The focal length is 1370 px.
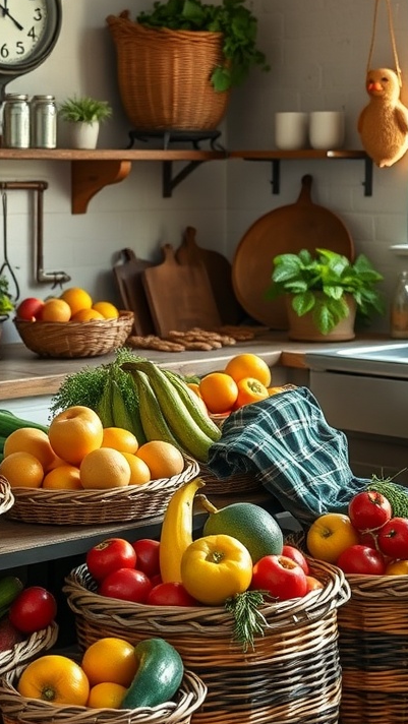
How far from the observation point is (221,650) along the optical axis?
267cm

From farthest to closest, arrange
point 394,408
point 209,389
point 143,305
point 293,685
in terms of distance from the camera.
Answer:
point 143,305 → point 394,408 → point 209,389 → point 293,685

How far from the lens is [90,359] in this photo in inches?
175

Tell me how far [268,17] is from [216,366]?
1.60 meters

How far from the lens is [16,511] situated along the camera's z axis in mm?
2860

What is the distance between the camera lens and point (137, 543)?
9.47ft

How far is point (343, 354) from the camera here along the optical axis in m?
4.35

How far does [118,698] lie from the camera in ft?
8.27

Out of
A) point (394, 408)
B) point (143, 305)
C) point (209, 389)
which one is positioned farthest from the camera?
point (143, 305)

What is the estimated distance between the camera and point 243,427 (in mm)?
3100

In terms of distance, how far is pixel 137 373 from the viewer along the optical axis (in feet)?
10.2

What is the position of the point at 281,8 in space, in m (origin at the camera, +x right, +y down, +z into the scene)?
(0.30, -1.35, 5.24)

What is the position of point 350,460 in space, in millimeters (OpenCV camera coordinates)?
(470, 315, 4412)

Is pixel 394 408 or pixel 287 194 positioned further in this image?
pixel 287 194

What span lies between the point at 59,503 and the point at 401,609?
794mm

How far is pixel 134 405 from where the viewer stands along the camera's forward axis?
3101 millimetres

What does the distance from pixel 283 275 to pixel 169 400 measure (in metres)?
1.72

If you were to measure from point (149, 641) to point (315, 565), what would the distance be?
0.50m

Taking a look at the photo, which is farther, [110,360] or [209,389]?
[110,360]

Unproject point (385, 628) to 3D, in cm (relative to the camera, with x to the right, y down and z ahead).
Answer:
(40, 58, 301)

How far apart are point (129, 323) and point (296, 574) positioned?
195cm

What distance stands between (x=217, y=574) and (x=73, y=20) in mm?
2860

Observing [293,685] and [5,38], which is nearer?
[293,685]
